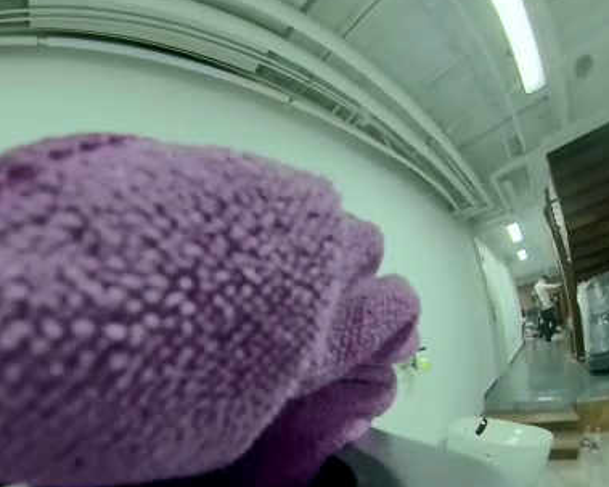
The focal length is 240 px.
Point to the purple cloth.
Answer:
(130, 327)

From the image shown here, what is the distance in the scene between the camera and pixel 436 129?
180.4cm

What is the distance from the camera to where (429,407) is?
138.2 cm

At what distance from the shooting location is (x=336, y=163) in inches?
62.67

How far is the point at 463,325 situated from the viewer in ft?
7.237

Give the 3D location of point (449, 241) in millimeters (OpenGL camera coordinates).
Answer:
(1627, 56, -2673)

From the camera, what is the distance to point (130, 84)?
33.15 inches

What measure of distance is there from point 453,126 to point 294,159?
1953 mm

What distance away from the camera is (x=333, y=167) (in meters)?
1.540

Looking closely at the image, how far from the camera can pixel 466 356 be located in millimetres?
2074

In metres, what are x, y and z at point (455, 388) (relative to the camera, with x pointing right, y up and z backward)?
(1.329, -1.133, -1.734)

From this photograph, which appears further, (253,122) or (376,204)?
(376,204)

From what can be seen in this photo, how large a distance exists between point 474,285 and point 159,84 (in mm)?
3736

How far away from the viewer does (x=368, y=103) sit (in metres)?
1.557

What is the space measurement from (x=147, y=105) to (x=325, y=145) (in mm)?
1075

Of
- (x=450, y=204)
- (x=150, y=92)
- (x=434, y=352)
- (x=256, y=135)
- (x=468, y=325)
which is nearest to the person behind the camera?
(x=150, y=92)

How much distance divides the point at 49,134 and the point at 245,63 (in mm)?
1110

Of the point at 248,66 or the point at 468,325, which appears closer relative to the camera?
the point at 248,66
